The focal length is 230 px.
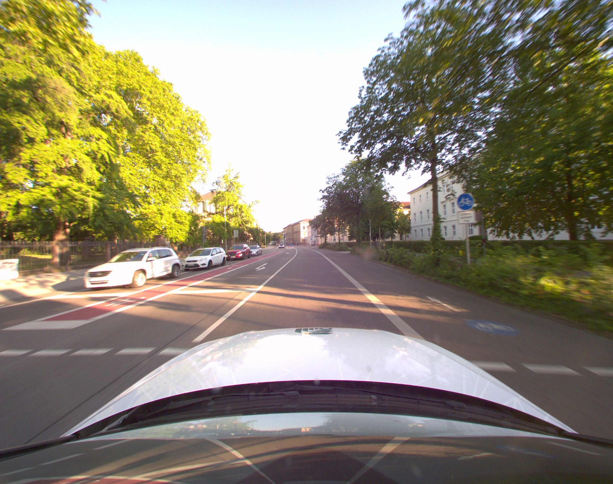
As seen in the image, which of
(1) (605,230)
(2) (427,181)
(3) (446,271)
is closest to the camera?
(3) (446,271)

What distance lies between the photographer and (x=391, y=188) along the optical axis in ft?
81.4

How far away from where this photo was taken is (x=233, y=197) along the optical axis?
55420 millimetres

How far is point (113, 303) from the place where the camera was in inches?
264

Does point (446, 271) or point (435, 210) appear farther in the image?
point (435, 210)

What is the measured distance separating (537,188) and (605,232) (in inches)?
527

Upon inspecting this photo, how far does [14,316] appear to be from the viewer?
5920mm

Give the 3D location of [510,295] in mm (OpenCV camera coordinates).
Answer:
(4932, 1334, 5652)

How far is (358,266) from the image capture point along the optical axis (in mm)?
14044

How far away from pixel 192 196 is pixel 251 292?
59.4 m

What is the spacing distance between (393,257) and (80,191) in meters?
22.1

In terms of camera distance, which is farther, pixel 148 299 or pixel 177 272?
pixel 177 272

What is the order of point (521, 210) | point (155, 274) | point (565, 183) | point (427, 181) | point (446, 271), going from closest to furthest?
1. point (446, 271)
2. point (427, 181)
3. point (155, 274)
4. point (565, 183)
5. point (521, 210)

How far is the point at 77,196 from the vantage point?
1500 cm

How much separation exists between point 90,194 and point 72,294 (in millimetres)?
10564

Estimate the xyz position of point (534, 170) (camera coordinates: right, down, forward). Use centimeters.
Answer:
(1257, -387, 1287)

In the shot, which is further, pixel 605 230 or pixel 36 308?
pixel 605 230

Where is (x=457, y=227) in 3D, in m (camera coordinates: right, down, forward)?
(25.67, -2.26, 40.27)

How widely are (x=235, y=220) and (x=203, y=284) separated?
56.2 metres

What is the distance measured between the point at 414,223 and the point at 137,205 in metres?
55.2

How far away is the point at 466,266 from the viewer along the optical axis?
746 centimetres

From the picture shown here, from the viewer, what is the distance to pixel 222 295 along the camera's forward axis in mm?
6908

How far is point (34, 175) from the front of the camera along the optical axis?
16.4 m
